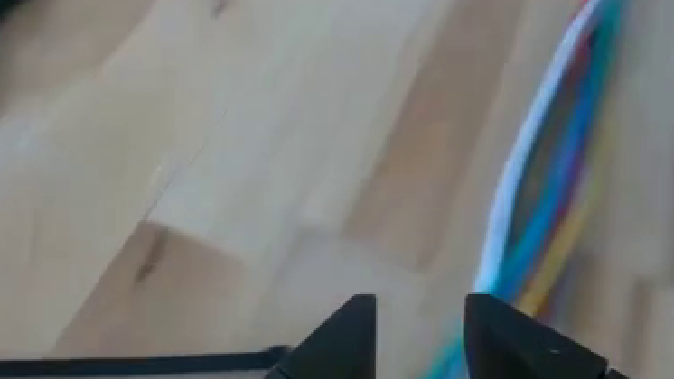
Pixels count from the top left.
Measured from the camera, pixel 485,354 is 0.090 meters away.
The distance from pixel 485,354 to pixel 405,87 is 0.149 meters.
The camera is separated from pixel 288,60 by 0.223 meters.
